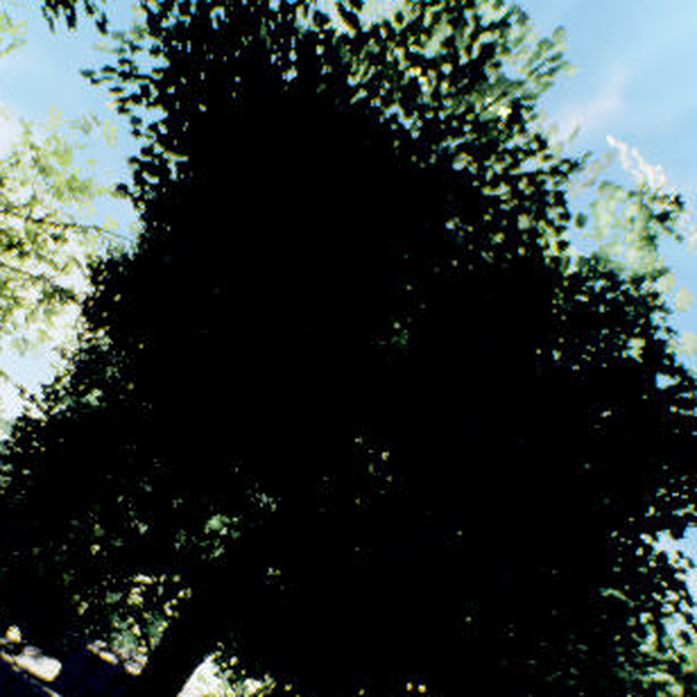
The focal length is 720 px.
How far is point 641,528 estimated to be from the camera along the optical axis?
21.8 meters

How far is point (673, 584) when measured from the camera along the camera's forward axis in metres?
19.5

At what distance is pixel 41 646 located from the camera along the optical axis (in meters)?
68.5

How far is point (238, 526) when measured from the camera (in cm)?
3091

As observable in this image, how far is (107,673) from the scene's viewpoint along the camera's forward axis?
38.1 metres

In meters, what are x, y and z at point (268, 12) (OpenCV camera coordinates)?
(-1.91, -6.90, 16.77)

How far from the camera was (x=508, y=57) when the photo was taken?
22612 mm

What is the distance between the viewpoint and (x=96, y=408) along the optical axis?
33.2 meters

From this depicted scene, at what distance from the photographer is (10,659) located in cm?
3603

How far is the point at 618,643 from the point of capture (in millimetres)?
19289

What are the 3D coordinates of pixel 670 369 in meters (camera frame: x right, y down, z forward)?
(7.99, 0.85, 20.75)

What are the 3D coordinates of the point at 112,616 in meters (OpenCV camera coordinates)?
(-24.45, 27.91, 68.71)
